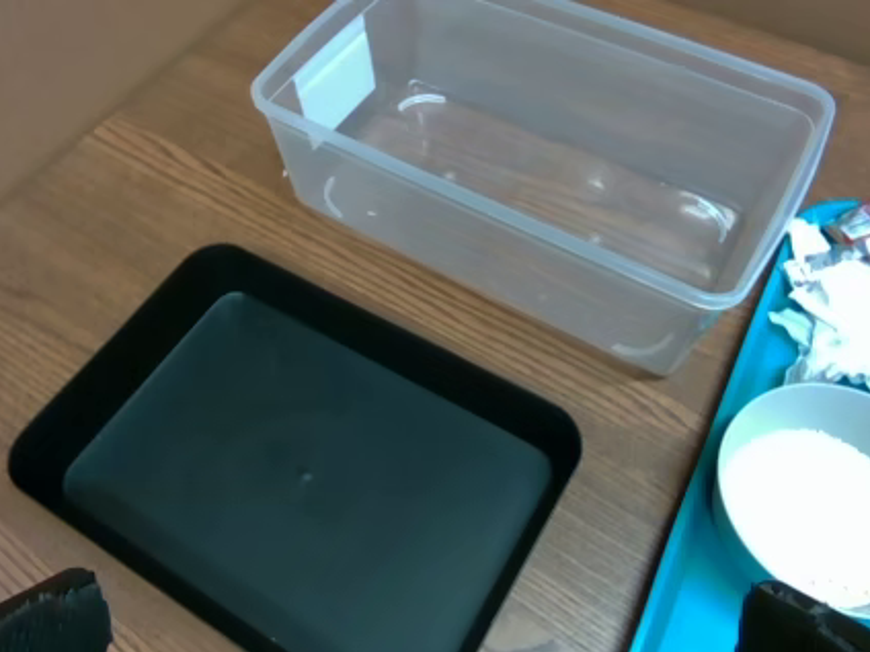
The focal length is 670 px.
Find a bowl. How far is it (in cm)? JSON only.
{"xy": [829, 409], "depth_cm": 36.0}
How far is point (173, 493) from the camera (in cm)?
38.8
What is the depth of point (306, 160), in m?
0.437
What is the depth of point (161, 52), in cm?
56.2
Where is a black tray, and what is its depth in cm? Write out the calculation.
Location: (314, 472)
Endpoints: (83, 368), (505, 593)
Apparent size = sqrt((505 - 83)**2 + (593 - 368)**2) = 478 px
True size ~ 27.1 cm
Depth = focal length * true size / apparent size = 670 * 27.1 / 478 = 38.0 cm
